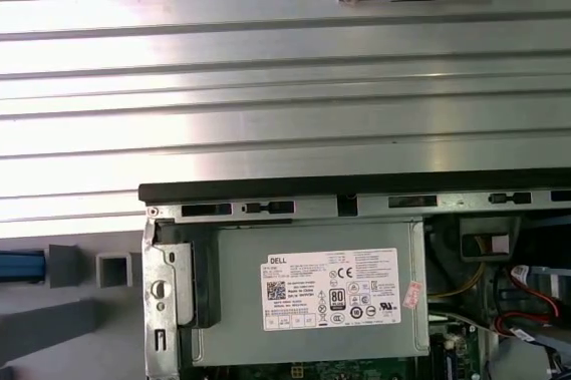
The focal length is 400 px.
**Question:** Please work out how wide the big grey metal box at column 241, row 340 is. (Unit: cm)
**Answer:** 8 centimeters

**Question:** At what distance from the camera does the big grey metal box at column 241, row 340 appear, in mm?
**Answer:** 221 millimeters

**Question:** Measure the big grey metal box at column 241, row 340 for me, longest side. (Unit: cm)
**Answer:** 11 centimeters

